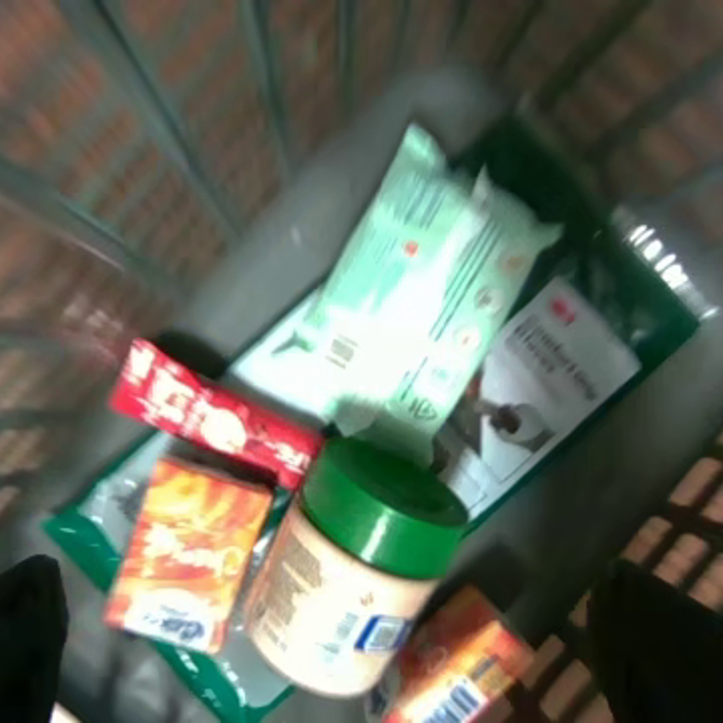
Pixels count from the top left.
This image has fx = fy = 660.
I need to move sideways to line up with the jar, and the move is 10 mm to the right.
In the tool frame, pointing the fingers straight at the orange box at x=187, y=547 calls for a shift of 56 mm to the left and 117 mm down.
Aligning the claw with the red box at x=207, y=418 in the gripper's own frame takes 50 mm to the left and 78 mm down.
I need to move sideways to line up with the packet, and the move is 48 mm to the right.
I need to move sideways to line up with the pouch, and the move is 119 mm to the right.
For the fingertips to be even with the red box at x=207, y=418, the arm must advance 179 mm.
